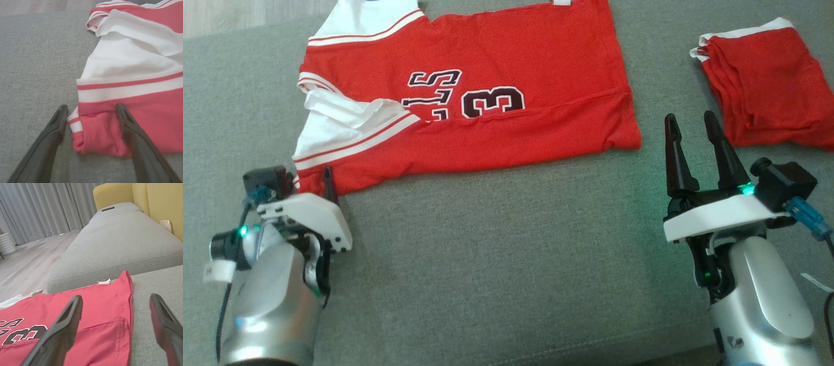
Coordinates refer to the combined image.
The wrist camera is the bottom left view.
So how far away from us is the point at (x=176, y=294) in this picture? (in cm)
26.7 cm, roughly.
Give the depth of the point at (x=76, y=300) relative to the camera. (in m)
0.101 m, roughly.
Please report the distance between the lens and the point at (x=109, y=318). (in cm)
The point at (x=109, y=318) sits about 25.4 cm away.
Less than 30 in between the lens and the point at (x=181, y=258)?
yep
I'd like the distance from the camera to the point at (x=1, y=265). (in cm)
Somewhere near 267.7 cm.
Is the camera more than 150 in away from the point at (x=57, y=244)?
nope
